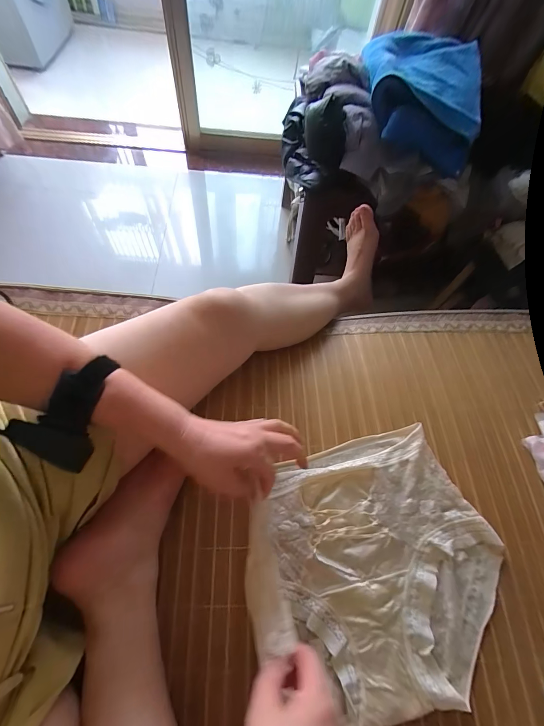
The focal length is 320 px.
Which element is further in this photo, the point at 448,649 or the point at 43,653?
the point at 448,649

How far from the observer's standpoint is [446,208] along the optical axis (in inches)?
34.25

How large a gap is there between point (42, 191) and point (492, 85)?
5.843 ft

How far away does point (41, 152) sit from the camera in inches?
56.03

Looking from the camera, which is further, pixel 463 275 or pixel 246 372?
pixel 463 275

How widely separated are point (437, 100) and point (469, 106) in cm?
12.1

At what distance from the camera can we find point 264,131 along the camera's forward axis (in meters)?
1.46

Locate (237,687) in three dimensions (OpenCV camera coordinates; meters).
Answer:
(-0.037, 0.346, 0.345)

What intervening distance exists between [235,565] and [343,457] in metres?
0.20

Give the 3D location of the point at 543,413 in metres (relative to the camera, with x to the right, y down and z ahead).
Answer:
(0.425, 0.078, 0.506)

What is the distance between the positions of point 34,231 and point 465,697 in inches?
84.77

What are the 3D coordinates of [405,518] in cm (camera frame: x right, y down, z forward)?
(17.7, 20.7, 43.1)

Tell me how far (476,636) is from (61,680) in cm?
44.9

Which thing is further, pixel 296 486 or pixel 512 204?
pixel 512 204

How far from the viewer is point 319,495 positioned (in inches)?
17.15

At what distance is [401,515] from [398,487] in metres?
0.04

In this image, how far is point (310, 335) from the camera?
59.4 centimetres

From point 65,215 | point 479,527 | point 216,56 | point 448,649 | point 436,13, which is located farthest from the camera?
point 65,215

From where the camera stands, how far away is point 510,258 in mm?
838

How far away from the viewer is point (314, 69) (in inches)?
34.27

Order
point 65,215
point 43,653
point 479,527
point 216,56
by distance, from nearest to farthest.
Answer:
point 43,653 < point 479,527 < point 216,56 < point 65,215

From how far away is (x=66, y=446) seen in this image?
30.2cm

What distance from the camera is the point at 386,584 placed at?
39.6cm
